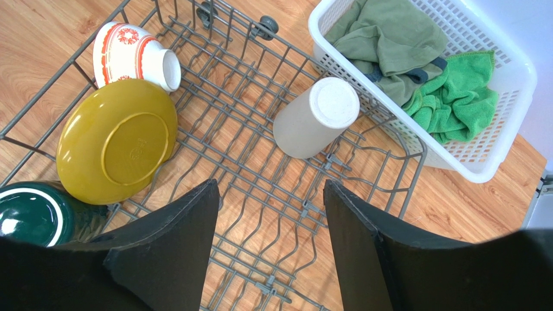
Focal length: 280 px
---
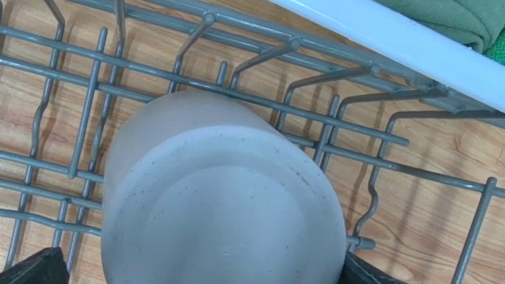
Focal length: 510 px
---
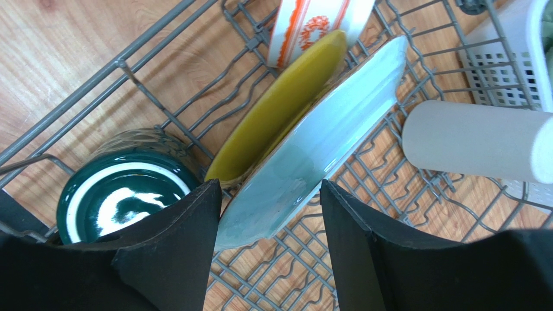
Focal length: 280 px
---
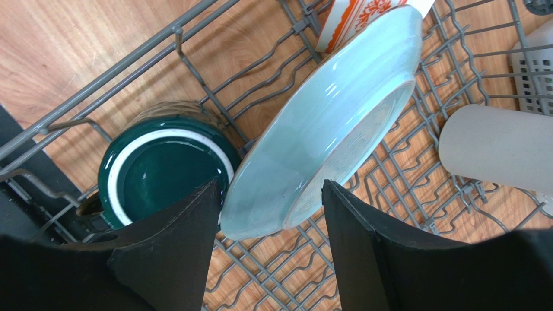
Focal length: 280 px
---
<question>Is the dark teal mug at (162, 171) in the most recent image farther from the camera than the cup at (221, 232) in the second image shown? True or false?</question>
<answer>true</answer>
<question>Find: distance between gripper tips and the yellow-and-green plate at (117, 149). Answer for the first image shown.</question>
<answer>8 inches</answer>
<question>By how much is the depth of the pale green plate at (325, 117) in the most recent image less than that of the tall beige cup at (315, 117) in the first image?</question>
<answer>7 inches</answer>
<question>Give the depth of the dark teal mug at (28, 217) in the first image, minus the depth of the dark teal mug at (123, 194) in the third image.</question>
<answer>4 inches</answer>
